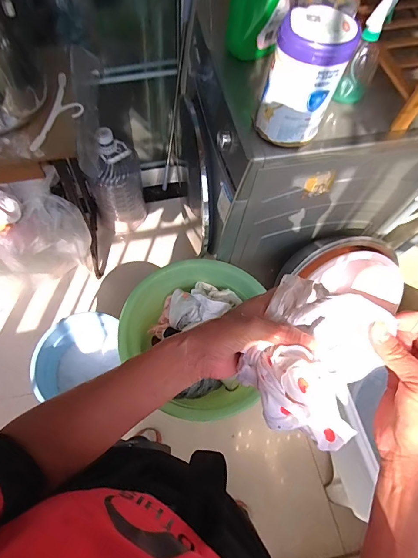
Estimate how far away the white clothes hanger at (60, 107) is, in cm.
92.3
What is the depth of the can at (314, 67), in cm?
65.6
